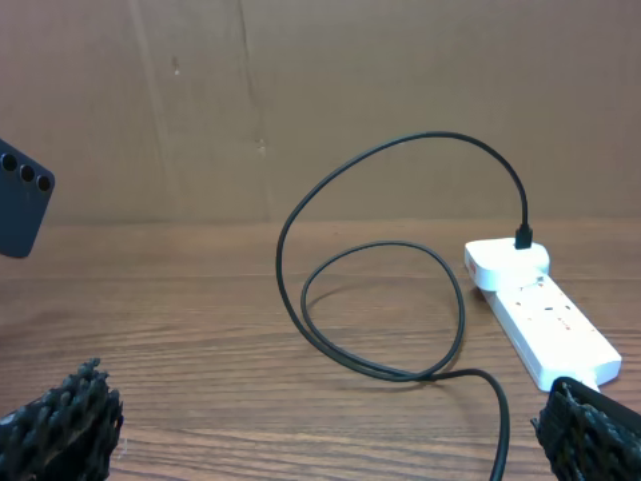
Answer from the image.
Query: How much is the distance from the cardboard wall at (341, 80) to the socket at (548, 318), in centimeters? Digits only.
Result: 37.3
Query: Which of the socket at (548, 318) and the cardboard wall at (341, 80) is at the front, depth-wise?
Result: socket
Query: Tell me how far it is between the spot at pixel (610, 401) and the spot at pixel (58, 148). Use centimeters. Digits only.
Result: 75.0
